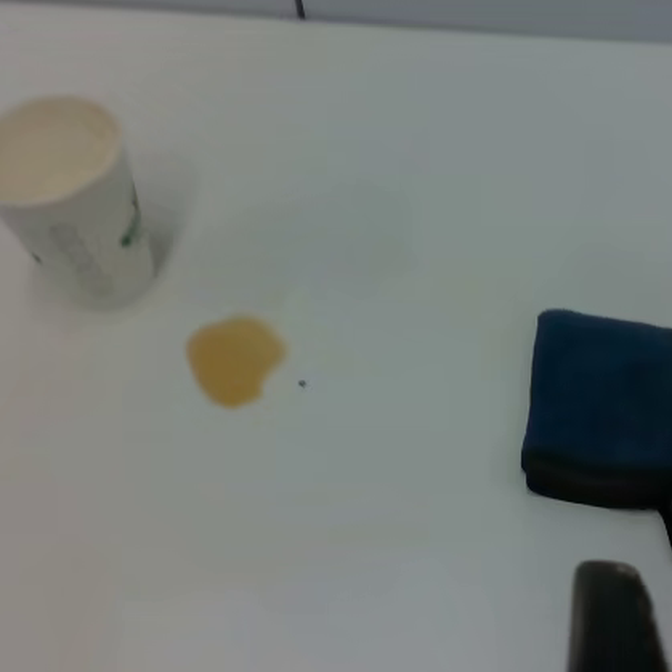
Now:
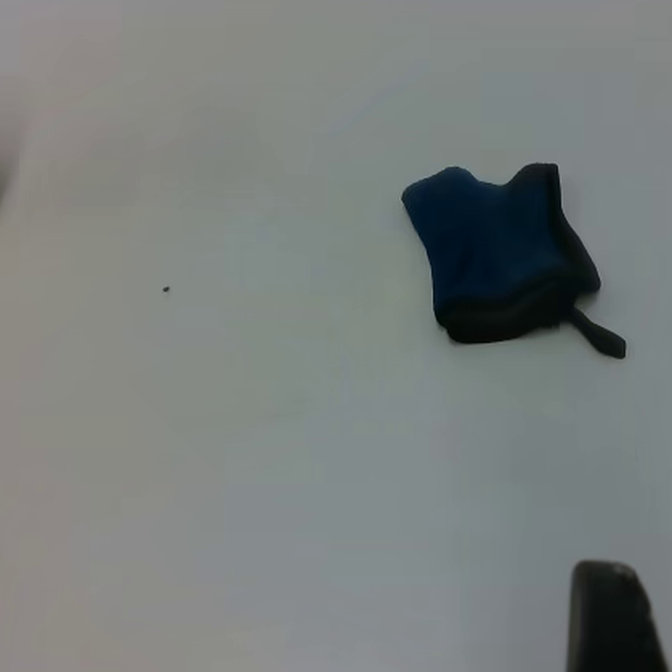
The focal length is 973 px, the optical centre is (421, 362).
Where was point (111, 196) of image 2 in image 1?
[267, 274]
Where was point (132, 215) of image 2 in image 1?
[285, 297]
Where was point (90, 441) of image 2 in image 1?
[219, 536]
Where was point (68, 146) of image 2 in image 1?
[231, 216]
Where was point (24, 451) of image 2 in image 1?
[155, 537]
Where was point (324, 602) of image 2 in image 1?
out of view
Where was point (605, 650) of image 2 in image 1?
on the gripper
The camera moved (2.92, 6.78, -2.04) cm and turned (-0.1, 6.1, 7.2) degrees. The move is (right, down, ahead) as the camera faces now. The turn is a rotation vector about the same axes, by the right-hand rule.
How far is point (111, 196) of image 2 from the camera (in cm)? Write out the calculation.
In image 1: (267, 274)
Lens distortion: small
Without the rotation = (267, 274) rotated by (0.1, -6.1, -7.2) degrees = (149, 297)
Shift in y = 297 − 196 = 101 px
Pixels from centre = 297 − 362 = -65 px
Depth = (focal length × move down − pixels from centre × move ahead) ÷ shift = (973 × 6.78 − (-65) × (-2.04)) ÷ 101 = (6596.94 − 132.6) ÷ 101 = 6464.34 ÷ 101 = 64.0 cm
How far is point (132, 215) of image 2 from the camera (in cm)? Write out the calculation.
In image 1: (285, 297)
Lens distortion: small
Without the rotation = (285, 297) rotated by (0.1, -6.1, -7.2) degrees = (170, 318)
Shift in y = 318 − 215 = 103 px
Pixels from centre = 318 − 362 = -44 px
Depth = (focal length × move down − pixels from centre × move ahead) ÷ shift = (973 × 6.78 − (-44) × (-2.04)) ÷ 103 = (6596.94 − 89.76) ÷ 103 = 6507.18 ÷ 103 = 63.2 cm
